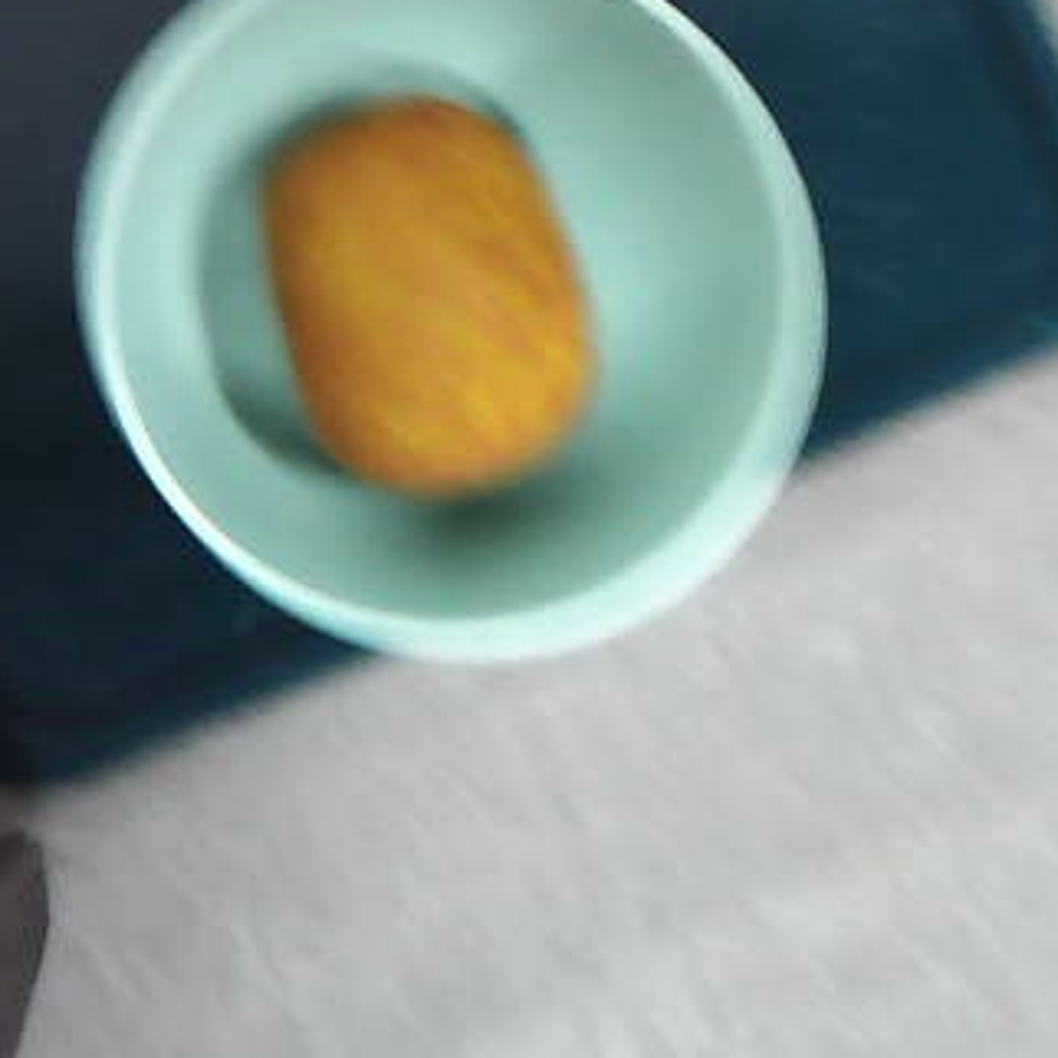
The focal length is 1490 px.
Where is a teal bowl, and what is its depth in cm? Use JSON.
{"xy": [685, 261], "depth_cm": 28.4}
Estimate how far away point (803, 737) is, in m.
0.309
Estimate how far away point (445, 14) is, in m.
0.275
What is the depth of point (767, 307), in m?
0.267
